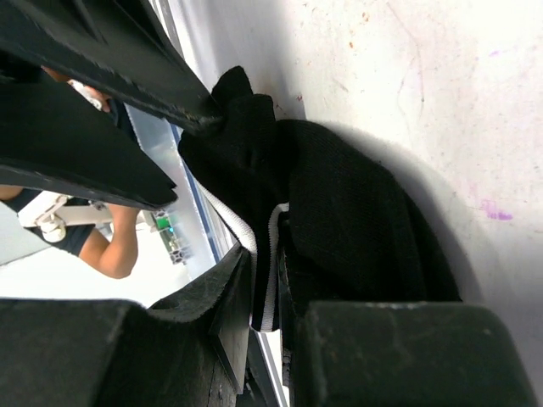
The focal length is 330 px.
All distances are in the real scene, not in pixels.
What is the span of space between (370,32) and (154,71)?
57 millimetres

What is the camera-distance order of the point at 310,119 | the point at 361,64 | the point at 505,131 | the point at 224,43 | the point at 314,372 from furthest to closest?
the point at 224,43 → the point at 310,119 → the point at 361,64 → the point at 505,131 → the point at 314,372

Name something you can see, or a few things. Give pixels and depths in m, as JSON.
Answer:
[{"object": "socks", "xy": [348, 220], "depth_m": 0.087}]

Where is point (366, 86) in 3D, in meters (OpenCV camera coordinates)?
(0.020, -0.027, 0.077)

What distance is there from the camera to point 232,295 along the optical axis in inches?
3.30

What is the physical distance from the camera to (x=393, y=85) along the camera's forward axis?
0.070 m

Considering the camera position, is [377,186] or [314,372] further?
[377,186]

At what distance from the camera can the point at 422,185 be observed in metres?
0.073

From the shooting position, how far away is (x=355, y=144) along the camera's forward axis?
8.8 centimetres

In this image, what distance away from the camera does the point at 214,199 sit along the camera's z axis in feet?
0.388

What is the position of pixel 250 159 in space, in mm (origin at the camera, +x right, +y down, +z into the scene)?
(-9, -13, 106)

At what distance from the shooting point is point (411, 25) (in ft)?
0.201

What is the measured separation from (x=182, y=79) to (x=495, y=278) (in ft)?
0.303

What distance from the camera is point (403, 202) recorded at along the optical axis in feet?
0.246

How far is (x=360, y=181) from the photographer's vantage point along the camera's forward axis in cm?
8.3

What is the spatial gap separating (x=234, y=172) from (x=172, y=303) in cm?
5.2

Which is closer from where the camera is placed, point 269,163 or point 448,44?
point 448,44

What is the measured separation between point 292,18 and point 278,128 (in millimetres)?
32
